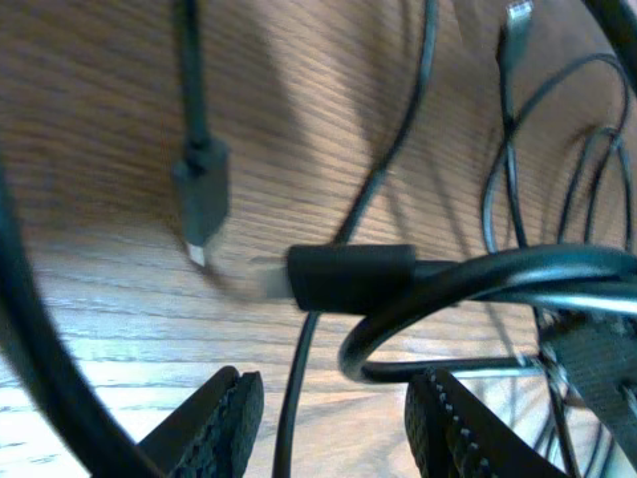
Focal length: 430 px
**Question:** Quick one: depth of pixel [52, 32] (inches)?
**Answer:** 4.0 inches

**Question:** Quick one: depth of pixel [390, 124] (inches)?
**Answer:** 6.5 inches

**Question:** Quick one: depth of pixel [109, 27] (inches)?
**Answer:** 4.2 inches

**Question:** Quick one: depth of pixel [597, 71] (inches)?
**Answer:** 9.7 inches

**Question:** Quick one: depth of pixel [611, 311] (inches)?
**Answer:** 2.9 inches

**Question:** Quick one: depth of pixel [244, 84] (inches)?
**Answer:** 5.1 inches

